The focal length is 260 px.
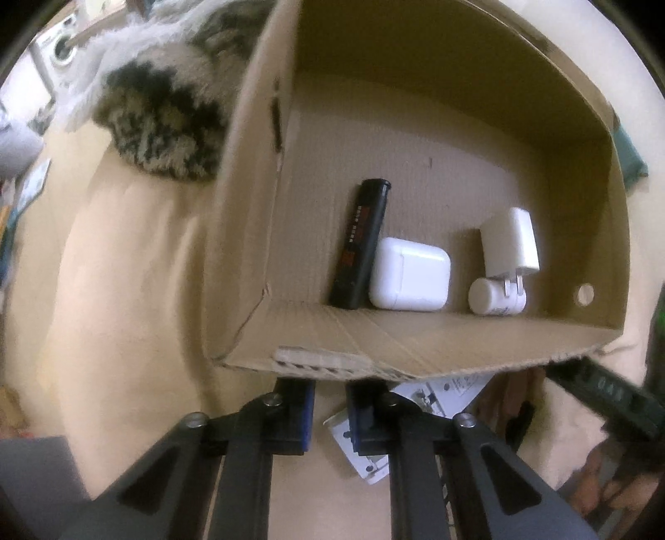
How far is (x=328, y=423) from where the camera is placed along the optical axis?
0.421 feet

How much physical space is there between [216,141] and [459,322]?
0.192m

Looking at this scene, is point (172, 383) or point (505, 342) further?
point (172, 383)

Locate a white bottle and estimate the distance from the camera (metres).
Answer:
[494, 297], 0.149 metres

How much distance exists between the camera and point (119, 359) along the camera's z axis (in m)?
0.114

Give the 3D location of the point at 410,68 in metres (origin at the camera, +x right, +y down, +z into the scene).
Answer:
(0.058, -0.151, 0.128)

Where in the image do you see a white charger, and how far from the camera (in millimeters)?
[509, 243], 138 millimeters

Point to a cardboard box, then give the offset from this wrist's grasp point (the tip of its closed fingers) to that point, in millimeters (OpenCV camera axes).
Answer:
[415,344], offset (31, -12, -44)

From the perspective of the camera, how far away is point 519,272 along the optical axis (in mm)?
136

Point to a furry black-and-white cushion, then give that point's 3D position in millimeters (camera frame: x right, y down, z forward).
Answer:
(162,121), at (-118, -114, 126)

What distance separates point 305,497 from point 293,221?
168mm

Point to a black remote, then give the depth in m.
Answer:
(360,245), 0.146 m

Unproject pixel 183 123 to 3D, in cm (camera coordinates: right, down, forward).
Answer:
(-9.9, -10.8, 12.9)

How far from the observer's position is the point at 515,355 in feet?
0.247

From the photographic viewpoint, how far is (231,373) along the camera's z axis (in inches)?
5.00

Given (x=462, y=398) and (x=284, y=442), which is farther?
(x=462, y=398)

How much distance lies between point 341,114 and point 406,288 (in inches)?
4.93

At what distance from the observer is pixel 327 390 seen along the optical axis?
0.134 m

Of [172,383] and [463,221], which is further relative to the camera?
[463,221]

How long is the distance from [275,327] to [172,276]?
0.299ft

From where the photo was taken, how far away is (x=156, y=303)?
0.128 m

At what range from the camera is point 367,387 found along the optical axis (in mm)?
88

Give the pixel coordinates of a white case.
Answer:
[410,273]
